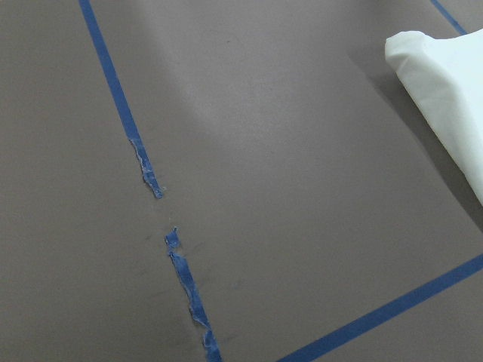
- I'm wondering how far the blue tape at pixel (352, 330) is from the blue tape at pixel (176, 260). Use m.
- 0.135 metres
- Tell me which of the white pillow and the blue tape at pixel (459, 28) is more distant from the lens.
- the blue tape
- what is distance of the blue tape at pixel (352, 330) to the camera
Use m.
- 0.248 metres
